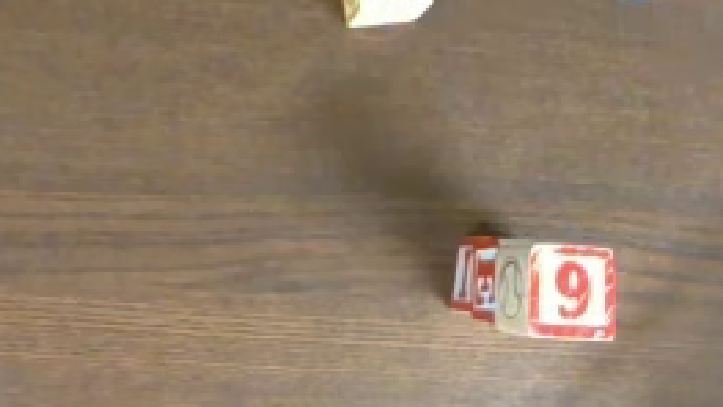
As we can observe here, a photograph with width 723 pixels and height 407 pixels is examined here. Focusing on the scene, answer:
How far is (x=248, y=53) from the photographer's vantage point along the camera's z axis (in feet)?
1.211

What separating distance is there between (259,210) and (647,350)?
179mm

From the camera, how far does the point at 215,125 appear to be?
1.195 feet

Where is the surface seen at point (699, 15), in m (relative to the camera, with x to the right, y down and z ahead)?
(0.161, -0.090, 0.419)

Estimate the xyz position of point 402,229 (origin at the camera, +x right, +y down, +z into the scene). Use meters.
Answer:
(0.017, 0.010, 0.379)

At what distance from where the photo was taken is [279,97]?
1.216 feet

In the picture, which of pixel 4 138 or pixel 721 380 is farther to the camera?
pixel 721 380

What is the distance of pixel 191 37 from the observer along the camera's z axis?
1.194ft

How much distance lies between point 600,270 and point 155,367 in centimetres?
17.2

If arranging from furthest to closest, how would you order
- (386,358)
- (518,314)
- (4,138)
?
(386,358), (4,138), (518,314)

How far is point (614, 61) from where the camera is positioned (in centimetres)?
40.7

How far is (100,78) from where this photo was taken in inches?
13.96

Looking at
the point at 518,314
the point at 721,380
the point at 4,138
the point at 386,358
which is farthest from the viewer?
the point at 721,380

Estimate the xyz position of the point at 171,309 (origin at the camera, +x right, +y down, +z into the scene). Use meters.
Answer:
(-0.075, 0.041, 0.356)

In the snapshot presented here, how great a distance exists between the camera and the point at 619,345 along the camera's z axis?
15.67 inches

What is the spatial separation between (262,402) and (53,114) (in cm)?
14.1

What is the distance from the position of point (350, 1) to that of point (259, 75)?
0.160ft

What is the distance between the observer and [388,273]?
377 millimetres

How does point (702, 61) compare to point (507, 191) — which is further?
point (702, 61)

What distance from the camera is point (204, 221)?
1.184 ft

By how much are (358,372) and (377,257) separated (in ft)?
0.153

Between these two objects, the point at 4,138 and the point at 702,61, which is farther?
the point at 702,61

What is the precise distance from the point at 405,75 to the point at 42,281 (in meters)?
0.169
